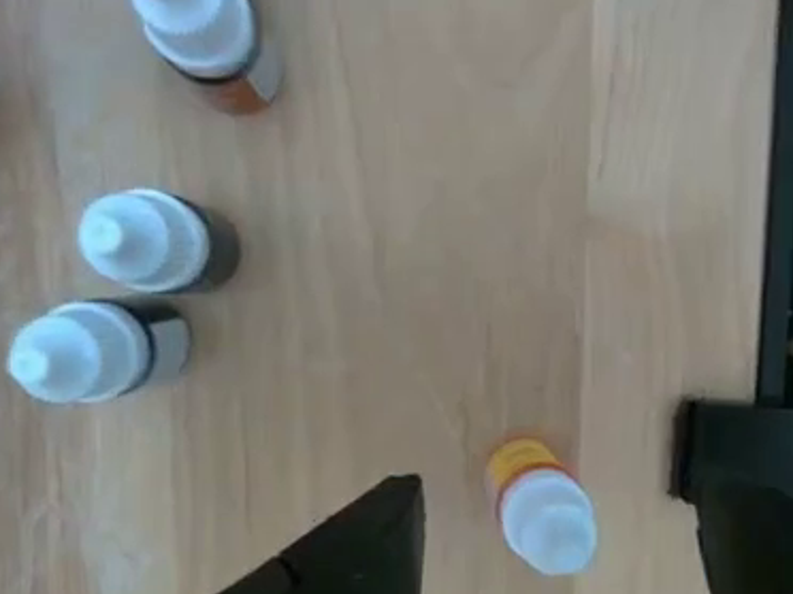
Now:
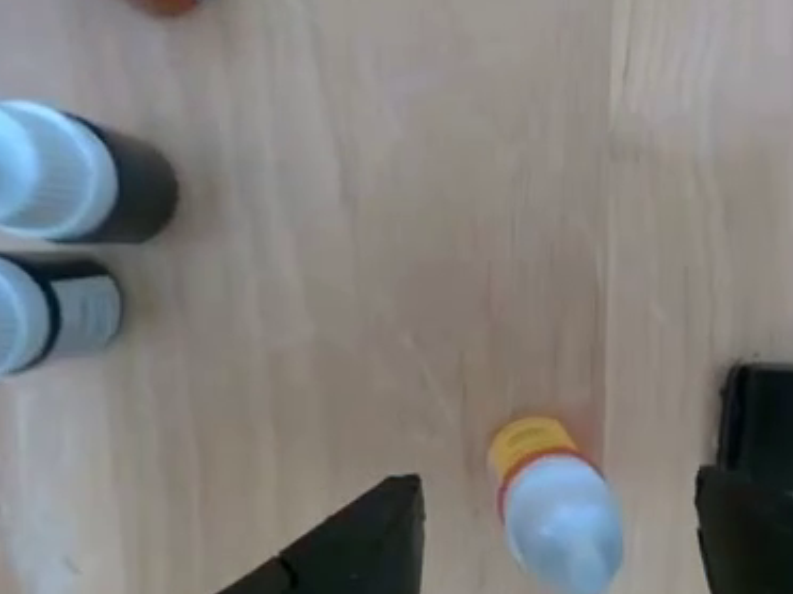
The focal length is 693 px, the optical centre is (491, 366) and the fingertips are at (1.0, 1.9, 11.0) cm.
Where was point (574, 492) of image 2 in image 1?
[556, 495]
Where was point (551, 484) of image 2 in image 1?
[539, 494]
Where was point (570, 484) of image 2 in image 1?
[553, 489]
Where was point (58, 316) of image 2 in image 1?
[154, 351]
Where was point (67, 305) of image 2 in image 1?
[160, 343]
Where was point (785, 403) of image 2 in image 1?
[725, 432]
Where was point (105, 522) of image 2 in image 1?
[164, 520]
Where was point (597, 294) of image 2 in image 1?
[576, 341]
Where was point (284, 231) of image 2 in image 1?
[324, 283]
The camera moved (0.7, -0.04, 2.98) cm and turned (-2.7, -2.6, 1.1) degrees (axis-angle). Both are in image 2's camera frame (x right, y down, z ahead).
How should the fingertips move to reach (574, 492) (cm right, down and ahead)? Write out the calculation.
In image 1: (556, 495)
Lens distortion: small
Corrected for the turn = (556, 495) rotated by (2.7, 2.6, -1.1) degrees = (589, 461)
Disparity in y = 461 - 492 = -31 px
Pixels from centre = 461 - 366 = 95 px
Depth = (focal length · move down - pixels from centre · move ahead) / disparity = (693 · (-0.04) - 95 · 2.98) / (-31) = (-27.72 - 283.1) / (-31) = -310.82 / (-31) = 10.0 cm
Right of the camera = (x - centre x) · depth / focal length = (574 - 491) · 10.0 / 693 = 1.2 cm
Down from the camera = (y - centre y) · depth / focal length = (492 - 366) · 10.0 / 693 = 1.8 cm
From the fingertips = (right, down, depth) - fingertips = (1.2, 1.8, 10.0) - (1.0, 1.9, 11.0) = (0.2, -0.1, -1.0) cm
If I closed now, would that point be between the fingertips? yes
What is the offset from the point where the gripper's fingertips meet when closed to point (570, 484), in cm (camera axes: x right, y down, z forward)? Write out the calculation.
In image 1: (553, 489)
Lens distortion: small
Corrected for the turn = (553, 489) rotated by (2.7, 2.6, -1.1) degrees = (586, 455)
Disparity in y = 455 - 484 = -29 px
Pixels from centre = 455 - 366 = 89 px
Depth = (focal length · move down - pixels from centre · move ahead) / disparity = (693 · (-0.04) - 89 · 2.98) / (-29) = (-27.72 - 265.22) / (-29) = -292.94 / (-29) = 10.1 cm
Right of the camera = (x - centre x) · depth / focal length = (570 - 491) · 10.1 / 693 = 1.2 cm
Down from the camera = (y - centre y) · depth / focal length = (484 - 366) · 10.1 / 693 = 1.7 cm
From the fingertips = (right, down, depth) - fingertips = (1.2, 1.7, 10.1) - (1.0, 1.9, 11.0) = (0.2, -0.2, -0.9) cm
If I closed now, would that point be between the fingertips? yes
